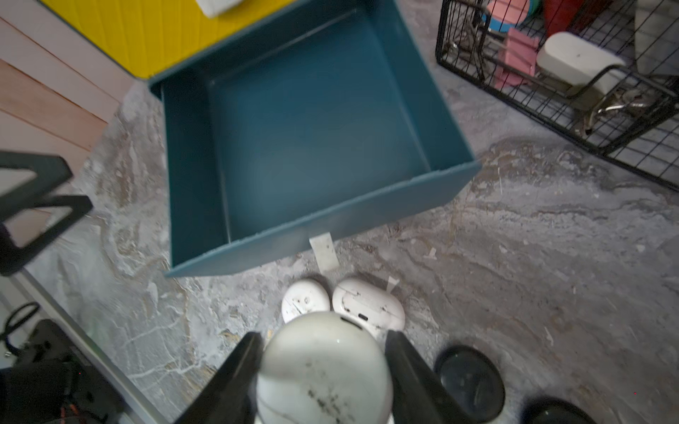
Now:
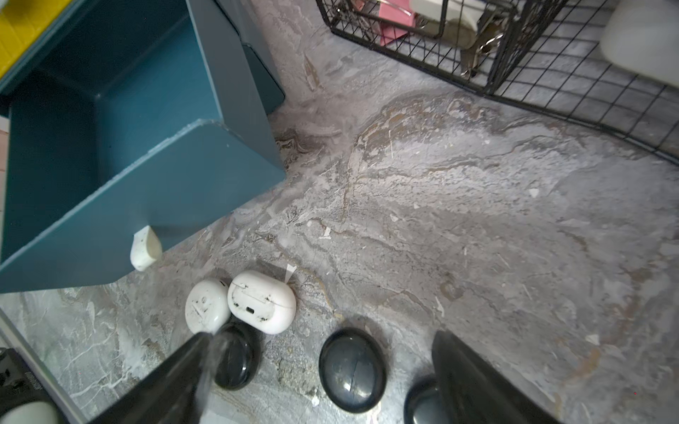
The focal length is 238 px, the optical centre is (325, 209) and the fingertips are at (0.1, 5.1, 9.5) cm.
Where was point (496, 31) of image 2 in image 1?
[613, 101]
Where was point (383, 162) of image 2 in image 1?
[491, 196]
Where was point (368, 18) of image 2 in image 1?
[492, 63]
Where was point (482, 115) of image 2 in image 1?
[592, 171]
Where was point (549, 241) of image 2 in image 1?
[654, 292]
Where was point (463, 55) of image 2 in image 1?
[578, 114]
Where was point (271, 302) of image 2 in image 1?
[387, 312]
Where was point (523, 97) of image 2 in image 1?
[637, 164]
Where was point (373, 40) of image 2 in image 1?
[484, 80]
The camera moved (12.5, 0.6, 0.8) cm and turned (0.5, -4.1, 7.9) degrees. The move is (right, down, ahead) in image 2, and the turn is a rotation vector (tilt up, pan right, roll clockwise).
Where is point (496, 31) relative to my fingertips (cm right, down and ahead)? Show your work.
In image 1: (613, 101)
Lens distortion: small
With the camera's turn undone = (613, 101) rotated by (-0.5, 4.1, -7.9) degrees = (637, 50)
Parallax in x = 637 - 496 = 141 px
Pixels from centre = 637 - 325 = 312 px
Depth = (focal length * move right - pixels from centre * move ahead) / parallax = (238 * 12.5 - 312 * 0.8) / 141 = (2975 - 249.6) / 141 = 2725.4 / 141 = 19.3 cm
Right of the camera ≈ 13.9 cm
Down from the camera ≈ -13.4 cm
Offset = (right, down, depth) - fingertips = (13.9, -13.4, 19.3) - (0.1, 5.1, 9.5) = (13.8, -18.5, 9.8) cm
Would closing now pinch that exact spot? no
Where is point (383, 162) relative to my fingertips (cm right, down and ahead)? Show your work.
In image 1: (491, 196)
Lens distortion: small
With the camera's turn undone = (491, 196) rotated by (-0.5, 4.1, -7.9) degrees = (514, 172)
Parallax in x = 514 - 383 = 131 px
Pixels from centre = 514 - 325 = 189 px
Depth = (focal length * move right - pixels from centre * move ahead) / parallax = (238 * 12.5 - 189 * 0.8) / 131 = (2975 - 151.2) / 131 = 2823.8 / 131 = 21.6 cm
Right of the camera ≈ 5.2 cm
Down from the camera ≈ -4.0 cm
Offset = (right, down, depth) - fingertips = (5.2, -4.0, 21.6) - (0.1, 5.1, 9.5) = (5.1, -9.1, 12.1) cm
Would closing now pinch that exact spot? no
